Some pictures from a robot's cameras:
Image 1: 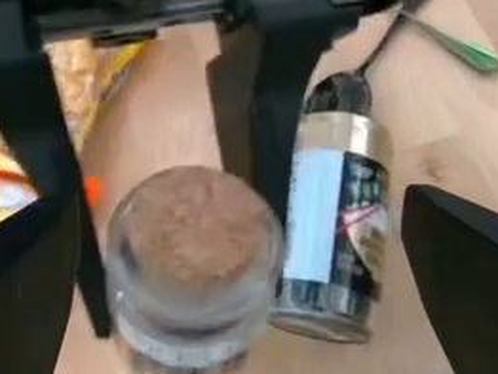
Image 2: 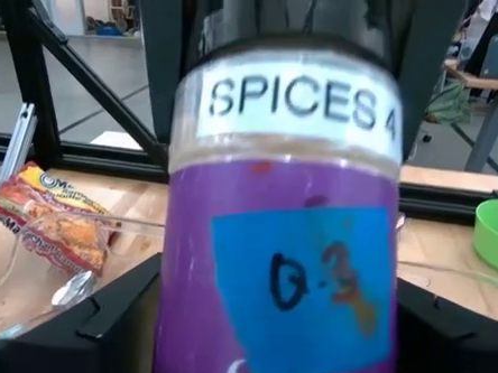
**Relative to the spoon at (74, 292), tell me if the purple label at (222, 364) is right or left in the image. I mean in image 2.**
Right

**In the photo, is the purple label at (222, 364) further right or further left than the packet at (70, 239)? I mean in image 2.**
Right

